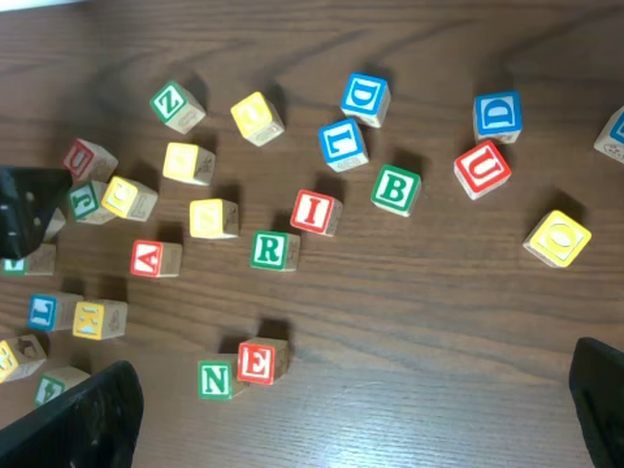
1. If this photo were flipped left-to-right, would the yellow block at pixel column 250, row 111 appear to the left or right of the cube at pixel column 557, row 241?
right
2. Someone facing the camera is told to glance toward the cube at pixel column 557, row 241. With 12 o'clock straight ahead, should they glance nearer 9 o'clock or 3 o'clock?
9 o'clock
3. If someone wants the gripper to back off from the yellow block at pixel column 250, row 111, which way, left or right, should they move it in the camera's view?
right
